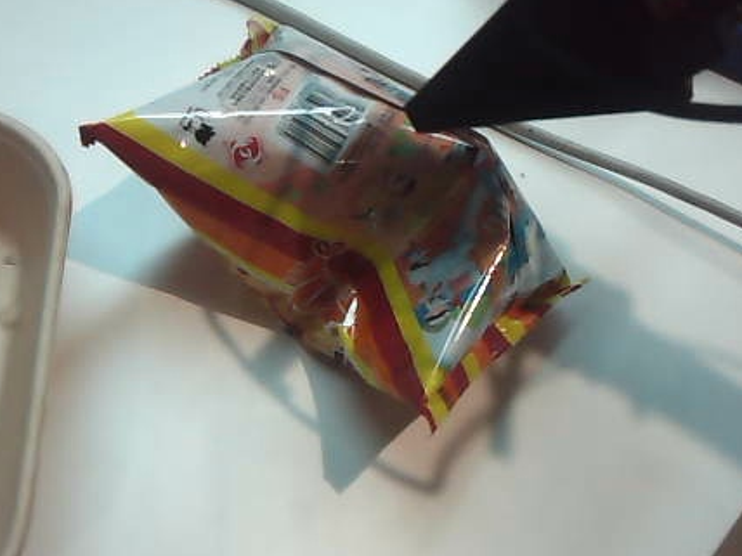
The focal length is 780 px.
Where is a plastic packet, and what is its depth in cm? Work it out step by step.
Pixel: (392, 243)
Opposite edges: (209, 72), (508, 346)
Size in pixels = √((508 - 209)² + (346 - 72)²) = 406 px
Actual size ≈ 14.4 cm
Distance from the camera = focal length · actual size / size in pixels = 780 · 14.4 / 406 = 27.7 cm
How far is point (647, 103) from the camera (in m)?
0.21
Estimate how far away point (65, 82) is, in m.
0.36
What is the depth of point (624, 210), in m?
0.41
